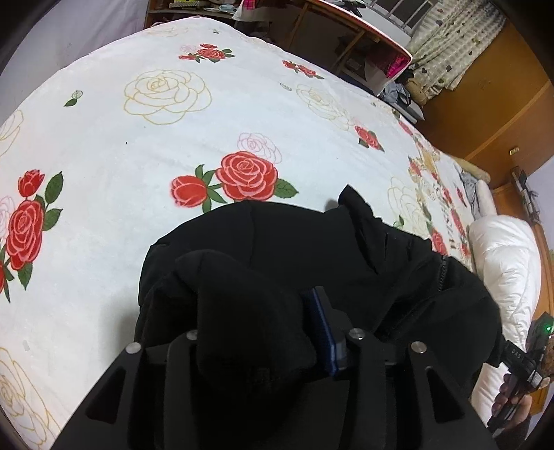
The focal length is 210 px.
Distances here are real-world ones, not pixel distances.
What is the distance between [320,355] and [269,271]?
0.125 m

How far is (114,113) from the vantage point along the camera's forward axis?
0.232 metres

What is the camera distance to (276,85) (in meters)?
0.435

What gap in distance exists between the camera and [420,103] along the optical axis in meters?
1.001

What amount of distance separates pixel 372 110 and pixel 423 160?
0.941 ft

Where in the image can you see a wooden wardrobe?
[485,103]

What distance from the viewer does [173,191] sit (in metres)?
0.240

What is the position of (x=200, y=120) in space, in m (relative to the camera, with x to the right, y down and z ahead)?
(-0.120, -0.194, 0.299)

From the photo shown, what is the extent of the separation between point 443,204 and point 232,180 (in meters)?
0.726

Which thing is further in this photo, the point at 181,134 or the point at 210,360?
the point at 181,134

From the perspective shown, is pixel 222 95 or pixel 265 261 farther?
pixel 222 95

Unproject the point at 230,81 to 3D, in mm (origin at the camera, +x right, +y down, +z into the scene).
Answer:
(-94, -349, 375)

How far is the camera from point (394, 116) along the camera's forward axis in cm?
72.5

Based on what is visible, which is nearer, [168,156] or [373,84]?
[168,156]

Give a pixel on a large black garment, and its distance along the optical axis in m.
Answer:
[294, 242], 0.222 m

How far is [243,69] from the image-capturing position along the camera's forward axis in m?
0.420

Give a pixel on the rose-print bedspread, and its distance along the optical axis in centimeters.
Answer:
(138, 138), 24.2 centimeters

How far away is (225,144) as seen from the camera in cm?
29.9

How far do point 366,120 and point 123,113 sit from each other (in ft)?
2.126

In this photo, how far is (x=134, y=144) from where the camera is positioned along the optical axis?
0.775 feet
